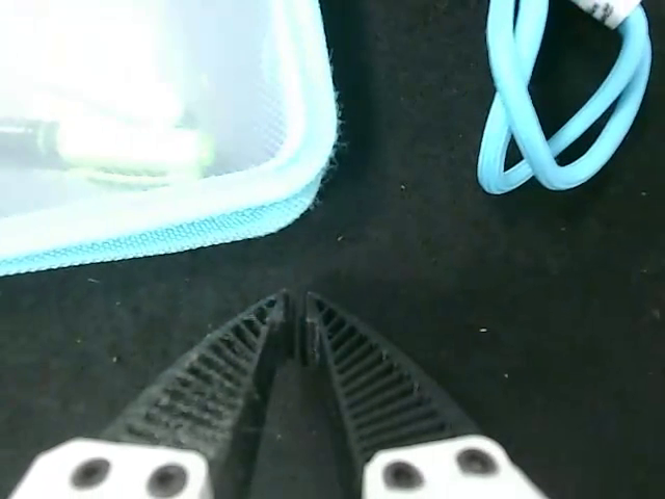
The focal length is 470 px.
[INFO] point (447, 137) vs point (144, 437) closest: Point (144, 437)
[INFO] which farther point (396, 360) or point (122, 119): Point (122, 119)
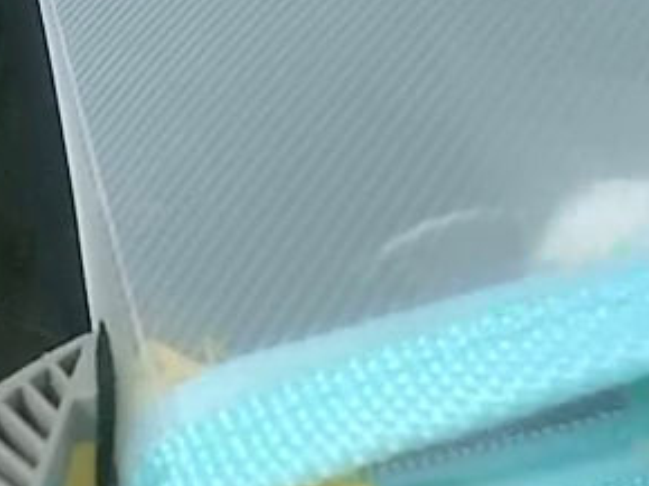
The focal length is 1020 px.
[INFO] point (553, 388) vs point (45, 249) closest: Point (553, 388)
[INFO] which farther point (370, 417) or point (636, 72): Point (636, 72)
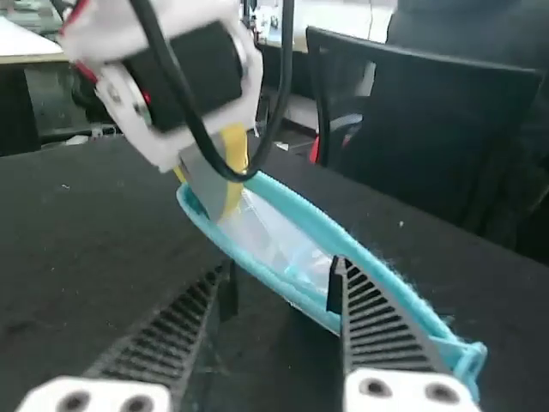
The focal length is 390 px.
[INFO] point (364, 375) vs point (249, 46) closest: Point (364, 375)
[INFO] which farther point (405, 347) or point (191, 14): Point (191, 14)
